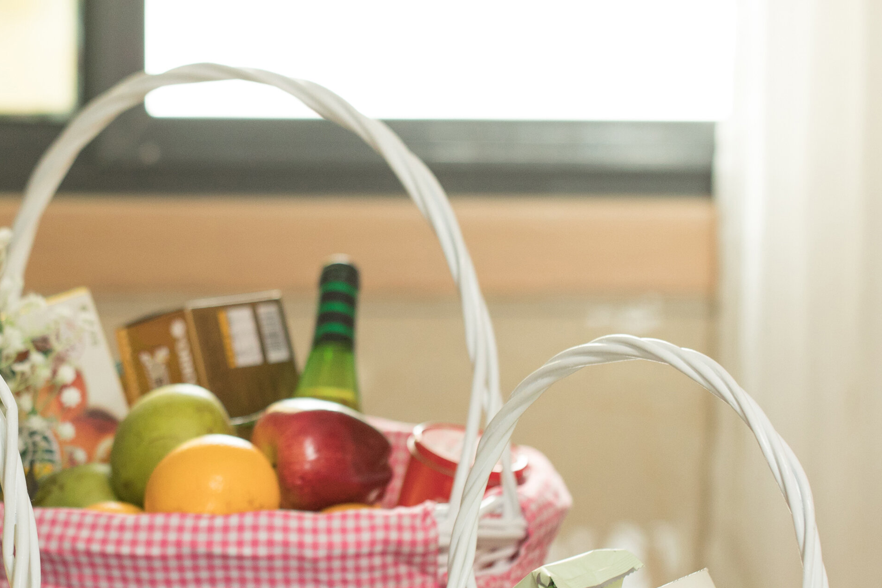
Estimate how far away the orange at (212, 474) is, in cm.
255.2
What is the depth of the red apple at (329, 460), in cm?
262.6
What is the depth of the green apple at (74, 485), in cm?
266.4
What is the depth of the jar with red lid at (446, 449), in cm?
264.9
